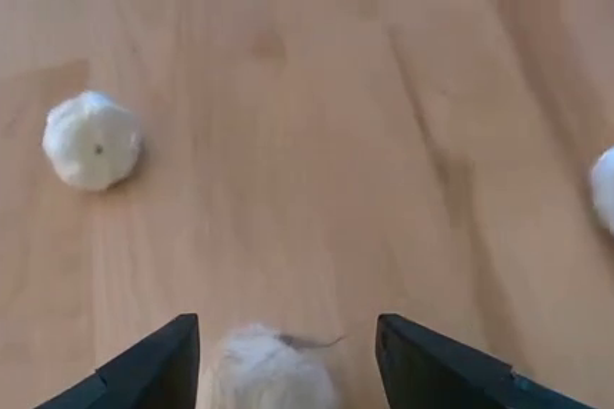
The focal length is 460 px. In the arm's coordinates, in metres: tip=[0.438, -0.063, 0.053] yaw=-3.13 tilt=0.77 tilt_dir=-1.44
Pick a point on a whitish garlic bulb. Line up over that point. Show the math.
Whitish garlic bulb: at (266, 408)
Spot straight below the gripper: (292, 358)
Offset right in the picture ~ -0.007 m
Offset up in the picture ~ -0.014 m
Picture right, in the arm's axes = (cos(yaw), sin(yaw)) = (cos(-3.13), sin(-3.13)) = (-1.000, -0.012)
Picture up, in the arm's axes = (-sin(yaw), cos(yaw)) = (0.012, -1.000)
Move = offset right * picture right + offset up * picture up = -0.007 * (-1.000, -0.012) + (-0.014) * (0.012, -1.000) = (0.007, 0.014) m
Target = tip + move = (0.438, -0.063) + (0.007, 0.014) = (0.445, -0.049) m
Distance to move = sqrt(0.007**2 + 0.014**2) = 0.016 m
Lined up before the move (within 0.02 m)? 0.016 < 0.02, so yes
